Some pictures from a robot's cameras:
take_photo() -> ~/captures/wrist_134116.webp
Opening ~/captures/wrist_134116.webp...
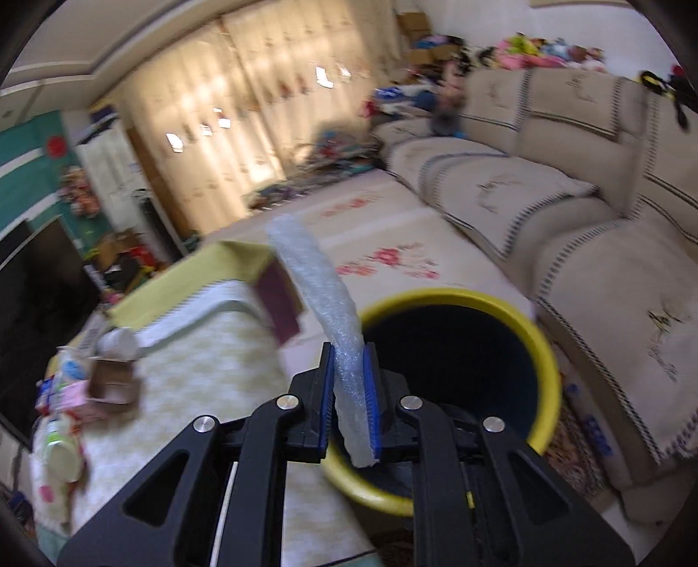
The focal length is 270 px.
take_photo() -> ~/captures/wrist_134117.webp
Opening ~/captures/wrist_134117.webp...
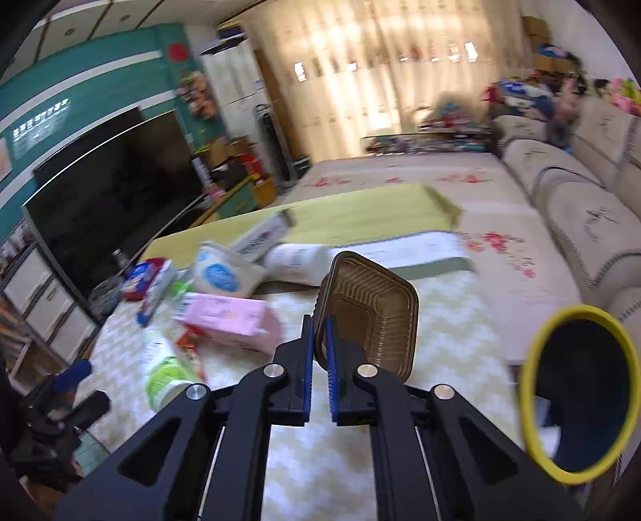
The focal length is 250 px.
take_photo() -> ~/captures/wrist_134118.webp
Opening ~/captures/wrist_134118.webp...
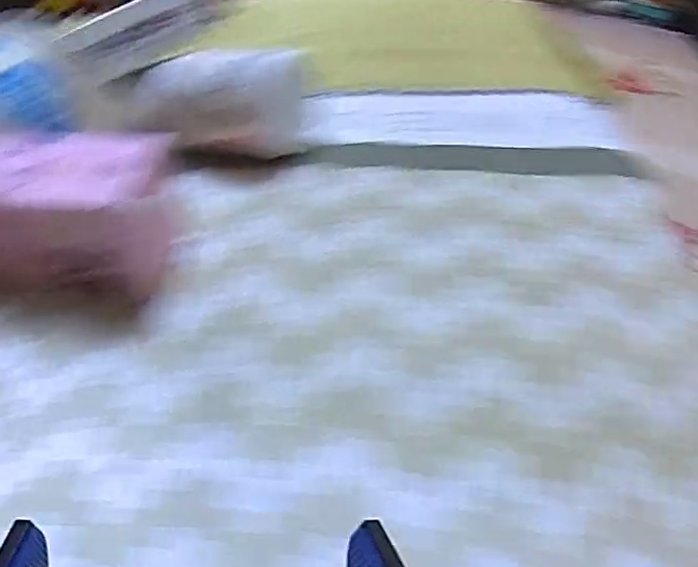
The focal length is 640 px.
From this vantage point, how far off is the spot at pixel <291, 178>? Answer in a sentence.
Looking through the camera, the spot at pixel <291, 178> is about 0.278 m away.
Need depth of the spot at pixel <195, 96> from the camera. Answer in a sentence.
The spot at pixel <195, 96> sits 0.259 m from the camera.
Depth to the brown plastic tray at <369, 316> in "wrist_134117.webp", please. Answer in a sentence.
Looking through the camera, the brown plastic tray at <369, 316> in "wrist_134117.webp" is about 0.140 m away.
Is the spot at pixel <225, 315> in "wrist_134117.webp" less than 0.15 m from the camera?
no
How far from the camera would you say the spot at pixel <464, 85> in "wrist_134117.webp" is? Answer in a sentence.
The distance from the camera to the spot at pixel <464, 85> in "wrist_134117.webp" is 1.673 m.
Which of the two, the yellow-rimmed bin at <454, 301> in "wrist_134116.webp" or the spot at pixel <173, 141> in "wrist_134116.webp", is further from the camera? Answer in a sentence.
Of the yellow-rimmed bin at <454, 301> in "wrist_134116.webp" and the spot at pixel <173, 141> in "wrist_134116.webp", the one farther from the camera is the spot at pixel <173, 141> in "wrist_134116.webp".
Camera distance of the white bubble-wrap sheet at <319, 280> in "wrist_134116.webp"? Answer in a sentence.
The depth of the white bubble-wrap sheet at <319, 280> in "wrist_134116.webp" is 0.132 m.
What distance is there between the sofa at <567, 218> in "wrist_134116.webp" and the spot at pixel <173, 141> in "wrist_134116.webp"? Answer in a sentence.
A string stretched from the sofa at <567, 218> in "wrist_134116.webp" to the spot at pixel <173, 141> in "wrist_134116.webp" would measure 3.093 m.
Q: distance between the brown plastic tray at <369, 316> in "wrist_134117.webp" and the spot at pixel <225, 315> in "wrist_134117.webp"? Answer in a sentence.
The real-world distance between the brown plastic tray at <369, 316> in "wrist_134117.webp" and the spot at pixel <225, 315> in "wrist_134117.webp" is approximately 0.146 m.
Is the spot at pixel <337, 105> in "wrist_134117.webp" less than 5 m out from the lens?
yes
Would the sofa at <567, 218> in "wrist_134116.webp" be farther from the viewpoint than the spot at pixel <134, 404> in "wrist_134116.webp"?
yes
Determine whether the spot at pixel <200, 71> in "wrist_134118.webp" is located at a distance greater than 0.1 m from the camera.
yes
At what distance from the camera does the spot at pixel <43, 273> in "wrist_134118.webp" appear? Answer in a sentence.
The spot at pixel <43, 273> in "wrist_134118.webp" has a depth from the camera of 0.212 m.
